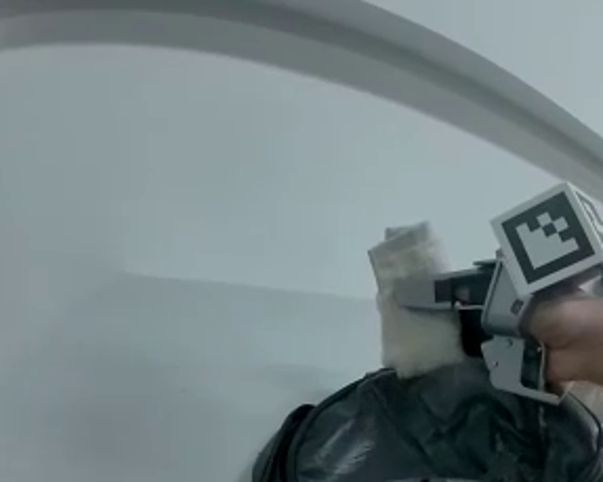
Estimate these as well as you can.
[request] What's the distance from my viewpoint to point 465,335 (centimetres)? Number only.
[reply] 25.9
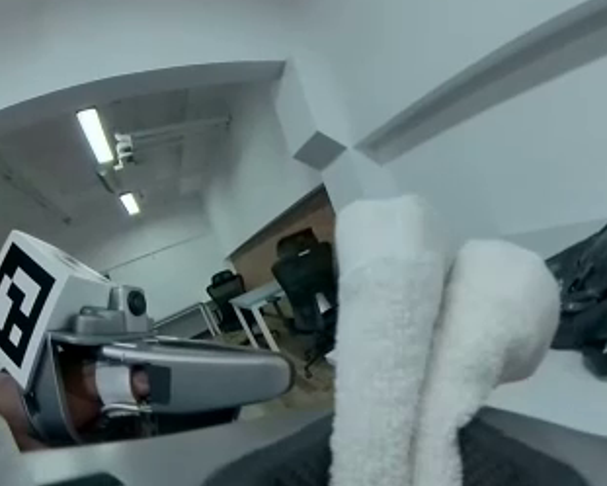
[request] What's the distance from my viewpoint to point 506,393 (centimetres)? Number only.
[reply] 32.0
